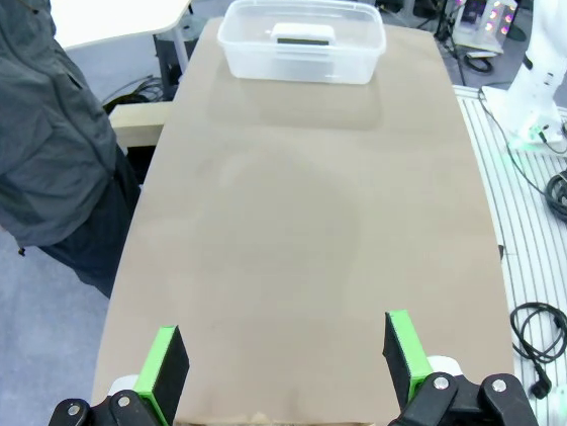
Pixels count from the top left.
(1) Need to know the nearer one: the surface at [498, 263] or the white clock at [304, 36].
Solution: It looks like the surface at [498, 263] is nearer.
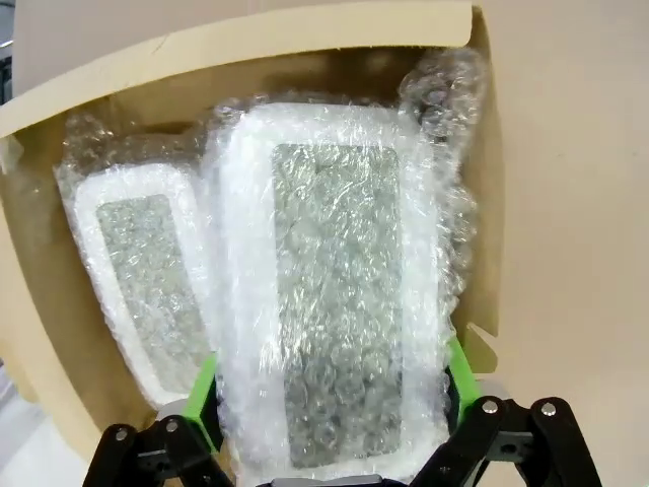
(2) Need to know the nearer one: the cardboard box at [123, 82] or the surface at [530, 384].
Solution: It looks like the cardboard box at [123, 82] is nearer.
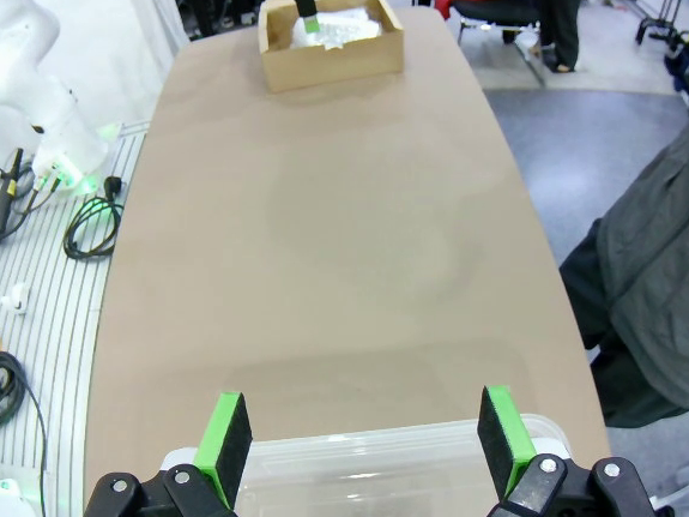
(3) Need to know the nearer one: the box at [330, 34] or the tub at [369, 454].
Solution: It looks like the tub is nearer.
